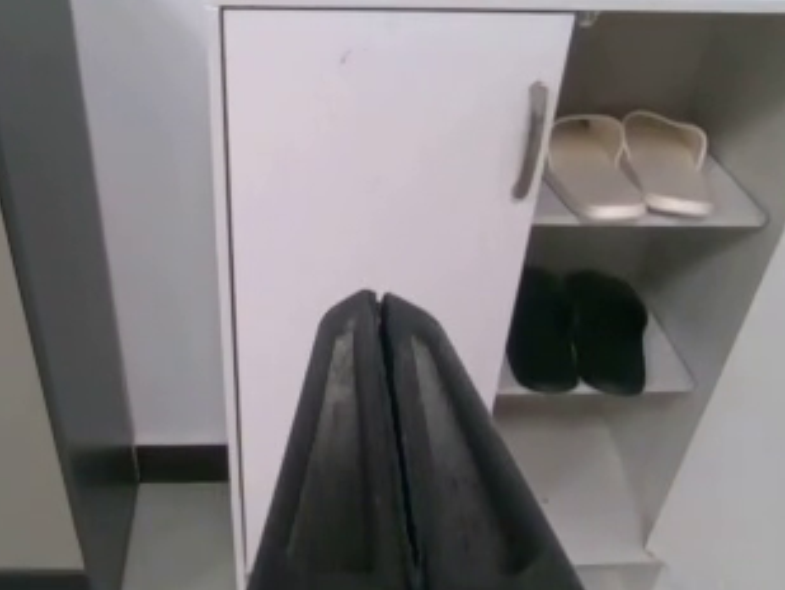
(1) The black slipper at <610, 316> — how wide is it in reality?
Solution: About 7.1 cm across.
